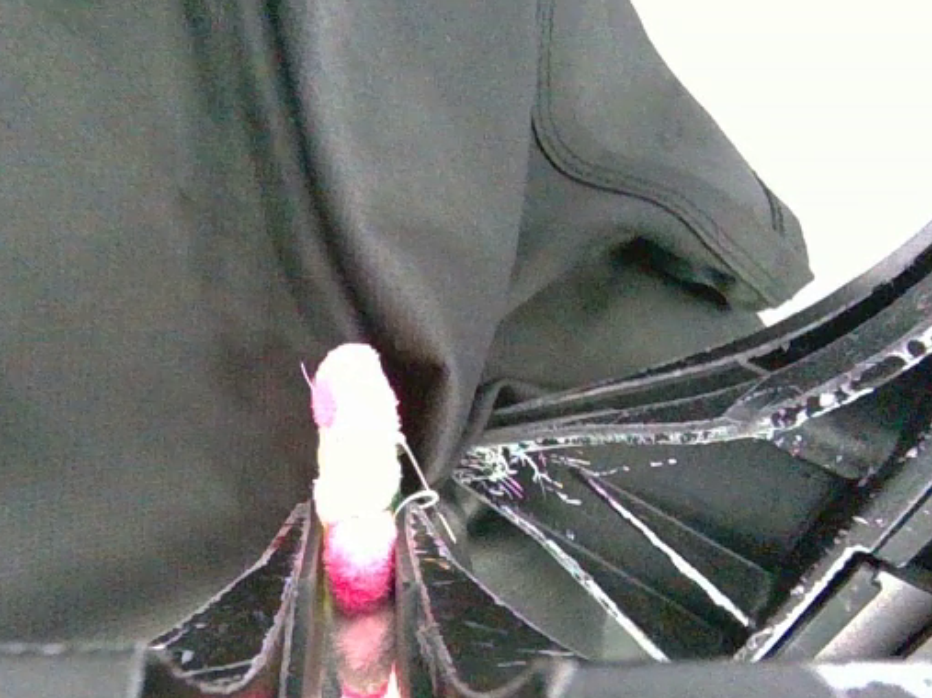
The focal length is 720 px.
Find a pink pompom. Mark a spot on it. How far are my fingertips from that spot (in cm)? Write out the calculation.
Where the fingertips would meet: at (360, 523), depth ≈ 14.9 cm
Pink pompom: at (361, 544), depth ≈ 11.8 cm
Forward = object depth - fingertip depth = 11.8 - 14.9 = -3.1 cm
Right of the fingertips ≈ 0.0 cm
Down from the fingertips ≈ 0.0 cm
Total distance = sqrt(forward^2 + right^2 + down^2) = sqrt((-3.1)^2 + 0.0^2 + 0.0^2) = 3.1 cm
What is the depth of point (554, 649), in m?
0.080
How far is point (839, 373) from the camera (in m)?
0.115
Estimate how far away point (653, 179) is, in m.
0.202
